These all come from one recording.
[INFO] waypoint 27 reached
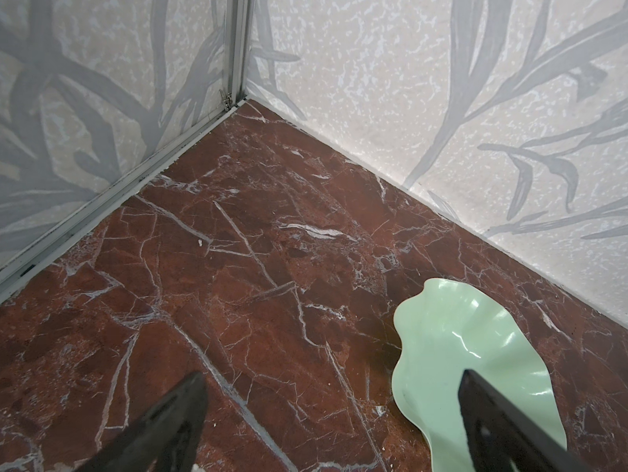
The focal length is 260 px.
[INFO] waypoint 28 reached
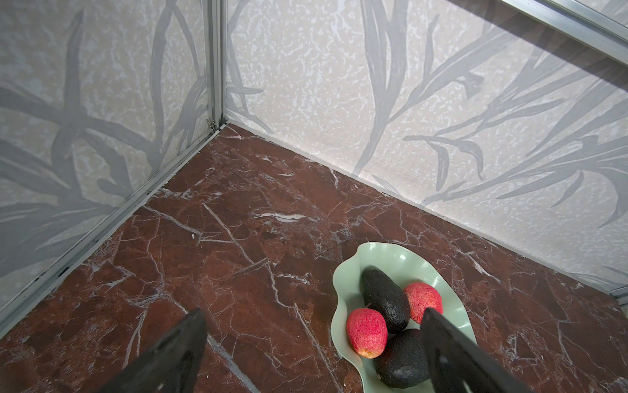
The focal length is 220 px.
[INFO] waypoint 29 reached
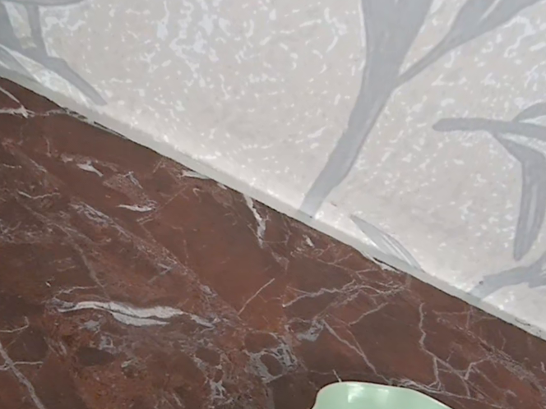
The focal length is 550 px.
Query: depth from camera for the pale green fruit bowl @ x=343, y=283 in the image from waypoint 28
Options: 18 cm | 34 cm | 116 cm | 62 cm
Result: 34 cm
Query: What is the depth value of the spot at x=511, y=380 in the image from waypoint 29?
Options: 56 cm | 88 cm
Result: 56 cm
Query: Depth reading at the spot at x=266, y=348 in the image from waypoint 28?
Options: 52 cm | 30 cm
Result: 30 cm
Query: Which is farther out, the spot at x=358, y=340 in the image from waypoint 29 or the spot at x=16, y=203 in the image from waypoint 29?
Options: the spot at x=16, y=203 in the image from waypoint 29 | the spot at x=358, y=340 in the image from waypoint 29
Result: the spot at x=358, y=340 in the image from waypoint 29
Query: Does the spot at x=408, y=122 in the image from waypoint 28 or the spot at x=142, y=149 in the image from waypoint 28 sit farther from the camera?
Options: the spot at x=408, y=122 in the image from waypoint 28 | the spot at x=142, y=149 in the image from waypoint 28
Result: the spot at x=408, y=122 in the image from waypoint 28
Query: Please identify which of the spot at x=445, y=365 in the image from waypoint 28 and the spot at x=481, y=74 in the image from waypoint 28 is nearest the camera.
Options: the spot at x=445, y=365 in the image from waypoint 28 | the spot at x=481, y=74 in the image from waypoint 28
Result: the spot at x=445, y=365 in the image from waypoint 28
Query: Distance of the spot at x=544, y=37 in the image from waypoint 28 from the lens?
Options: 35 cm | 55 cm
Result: 35 cm
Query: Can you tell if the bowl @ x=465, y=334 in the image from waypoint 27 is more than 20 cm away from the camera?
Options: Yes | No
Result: Yes
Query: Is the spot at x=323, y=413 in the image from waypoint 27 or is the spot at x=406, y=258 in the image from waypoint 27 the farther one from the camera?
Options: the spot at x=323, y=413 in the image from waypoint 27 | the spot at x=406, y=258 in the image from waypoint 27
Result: the spot at x=406, y=258 in the image from waypoint 27
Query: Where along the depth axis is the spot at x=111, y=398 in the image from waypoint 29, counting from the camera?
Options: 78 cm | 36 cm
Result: 36 cm
